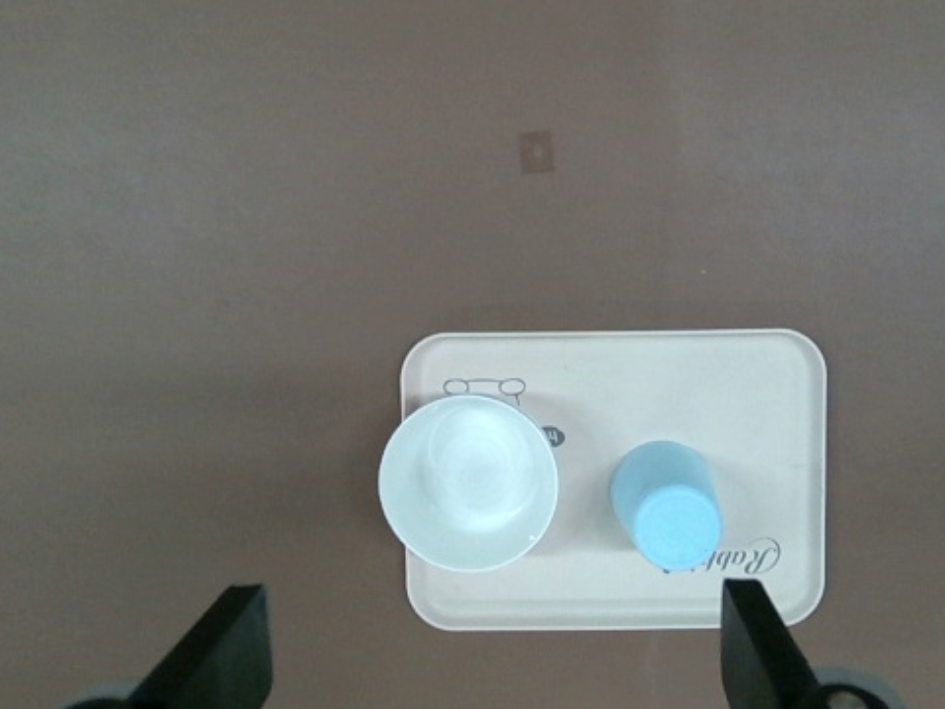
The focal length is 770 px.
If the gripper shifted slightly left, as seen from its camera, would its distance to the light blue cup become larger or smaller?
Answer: larger
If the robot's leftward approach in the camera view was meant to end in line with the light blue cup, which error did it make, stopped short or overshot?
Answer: overshot
